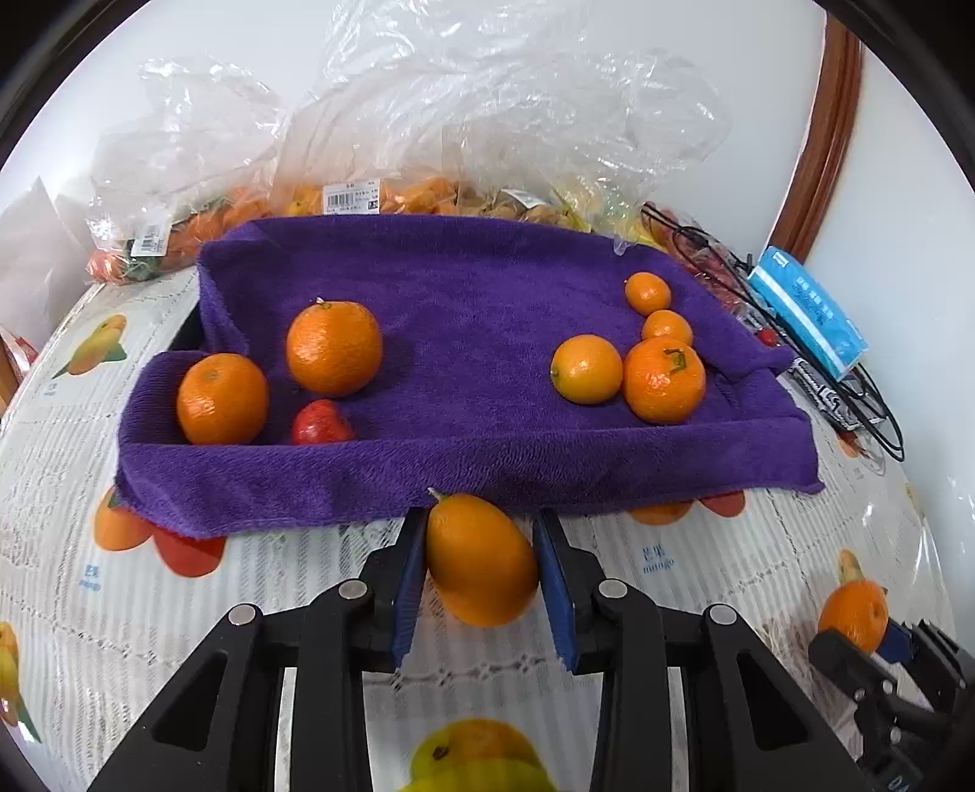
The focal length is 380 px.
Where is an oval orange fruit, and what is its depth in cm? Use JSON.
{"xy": [482, 564], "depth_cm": 9.8}
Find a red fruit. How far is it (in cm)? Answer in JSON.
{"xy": [320, 424], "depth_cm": 12.3}
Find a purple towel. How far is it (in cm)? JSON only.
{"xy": [476, 317], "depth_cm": 21.3}
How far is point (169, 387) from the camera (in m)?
0.112
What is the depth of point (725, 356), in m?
0.206
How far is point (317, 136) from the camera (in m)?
0.190
